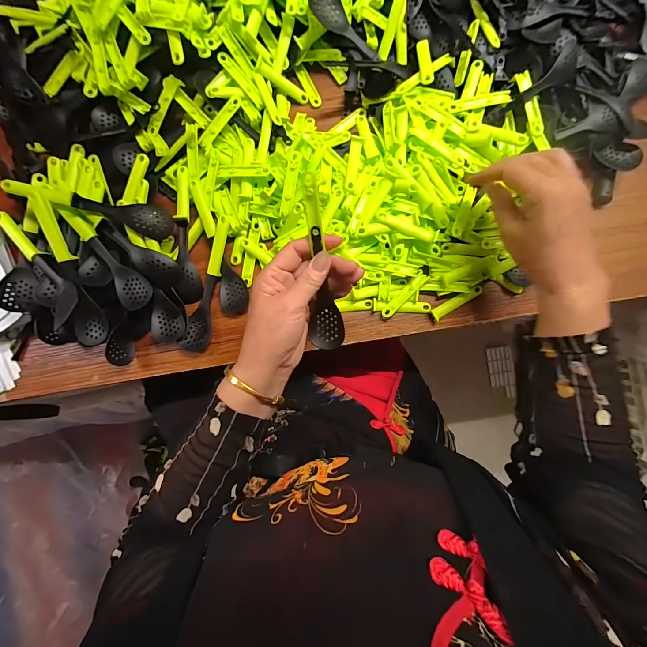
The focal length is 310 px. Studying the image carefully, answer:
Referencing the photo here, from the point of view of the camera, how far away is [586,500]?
0.828ft

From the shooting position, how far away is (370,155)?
389 mm

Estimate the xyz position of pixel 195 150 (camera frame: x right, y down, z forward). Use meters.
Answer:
(-0.167, -0.226, 0.403)

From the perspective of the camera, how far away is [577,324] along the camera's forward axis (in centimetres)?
28.7

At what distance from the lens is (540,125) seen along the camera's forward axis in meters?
0.375

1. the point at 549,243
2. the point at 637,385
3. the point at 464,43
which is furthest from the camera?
the point at 637,385

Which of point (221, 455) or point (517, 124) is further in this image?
point (517, 124)

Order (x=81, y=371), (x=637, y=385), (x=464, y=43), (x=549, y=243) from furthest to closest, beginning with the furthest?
(x=637, y=385)
(x=81, y=371)
(x=464, y=43)
(x=549, y=243)

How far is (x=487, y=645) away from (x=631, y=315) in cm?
79.3

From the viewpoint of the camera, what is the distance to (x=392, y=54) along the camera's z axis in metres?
0.408

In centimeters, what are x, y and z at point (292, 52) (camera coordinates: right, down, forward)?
(-4.1, -35.6, 40.5)

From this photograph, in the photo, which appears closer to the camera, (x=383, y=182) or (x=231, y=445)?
(x=231, y=445)

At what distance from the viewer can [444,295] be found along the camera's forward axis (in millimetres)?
402

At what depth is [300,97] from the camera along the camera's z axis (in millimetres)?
421

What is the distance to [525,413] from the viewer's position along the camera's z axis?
0.352 metres

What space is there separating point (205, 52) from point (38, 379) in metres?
0.467

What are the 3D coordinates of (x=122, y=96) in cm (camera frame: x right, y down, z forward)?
(-25.8, -29.1, 39.6)

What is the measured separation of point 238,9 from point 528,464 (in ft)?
2.052

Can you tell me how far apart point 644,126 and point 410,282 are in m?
0.350

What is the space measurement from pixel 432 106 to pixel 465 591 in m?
0.475

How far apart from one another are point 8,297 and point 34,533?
0.727m

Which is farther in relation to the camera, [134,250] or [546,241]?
[134,250]

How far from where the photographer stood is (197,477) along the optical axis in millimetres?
295
